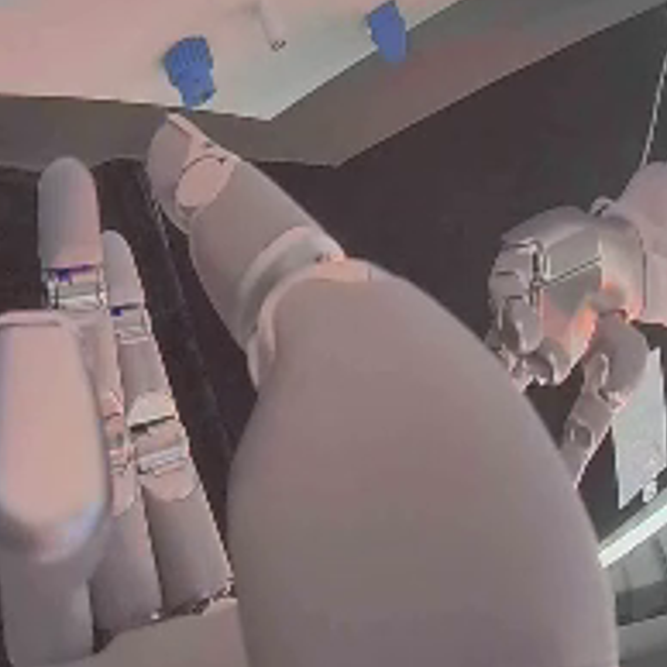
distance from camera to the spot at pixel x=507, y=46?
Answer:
46.7 centimetres
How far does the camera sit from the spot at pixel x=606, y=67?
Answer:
65.4 centimetres
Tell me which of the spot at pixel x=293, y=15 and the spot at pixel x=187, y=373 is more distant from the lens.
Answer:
the spot at pixel x=187, y=373
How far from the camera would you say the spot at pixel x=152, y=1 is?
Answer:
14.5 centimetres
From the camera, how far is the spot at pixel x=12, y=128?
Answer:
17.2 centimetres
